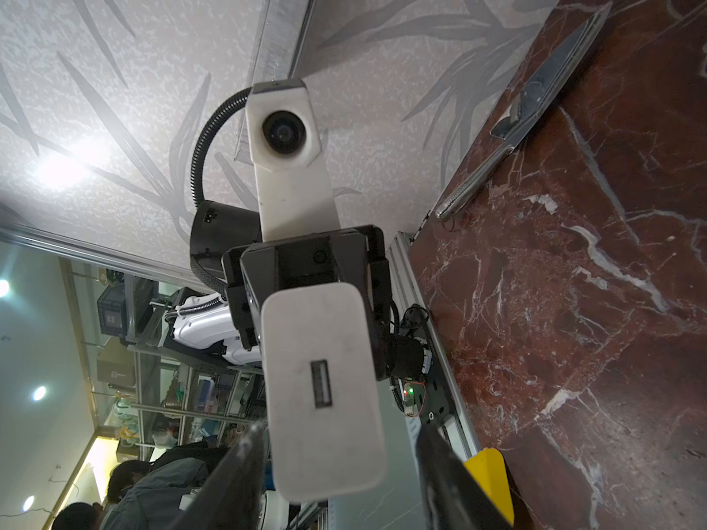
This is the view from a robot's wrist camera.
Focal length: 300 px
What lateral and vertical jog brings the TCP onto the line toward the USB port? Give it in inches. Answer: 0.2 to the left, 0.9 up
